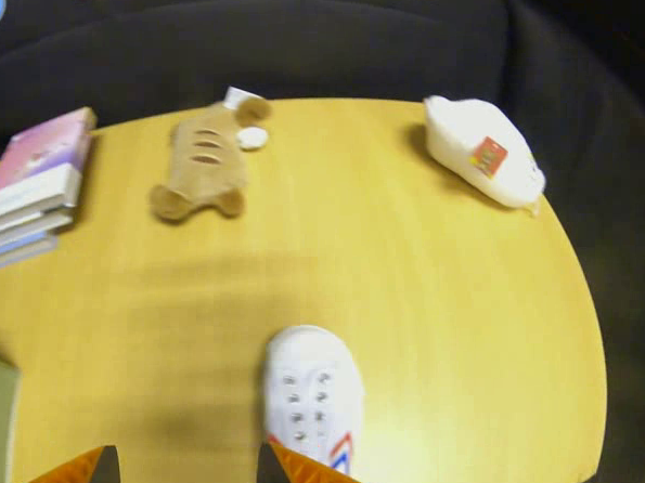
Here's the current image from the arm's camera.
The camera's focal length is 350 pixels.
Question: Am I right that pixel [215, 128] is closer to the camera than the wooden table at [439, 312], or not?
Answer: No.

